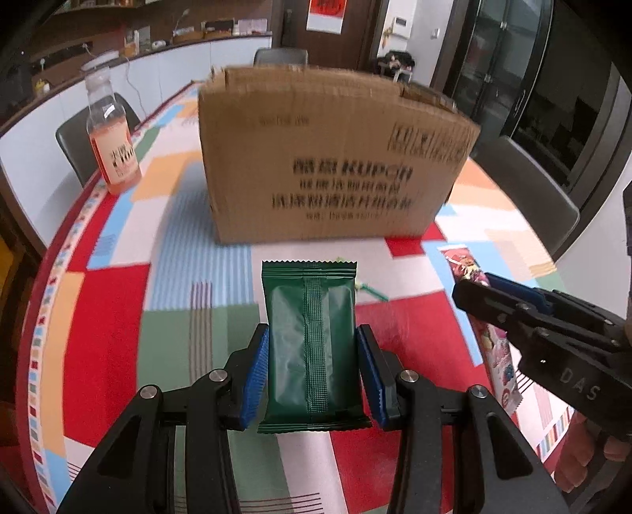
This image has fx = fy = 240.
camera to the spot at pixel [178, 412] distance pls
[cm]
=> About 6.0 centimeters
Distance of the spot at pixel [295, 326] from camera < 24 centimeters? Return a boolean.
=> True
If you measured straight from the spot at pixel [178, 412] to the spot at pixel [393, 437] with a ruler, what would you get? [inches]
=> About 6.3 inches
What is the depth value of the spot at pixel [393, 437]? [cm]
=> About 14.6 centimeters
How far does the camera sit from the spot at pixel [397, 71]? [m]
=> About 1.482 meters
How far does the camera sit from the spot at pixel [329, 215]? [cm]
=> About 22.0 centimeters
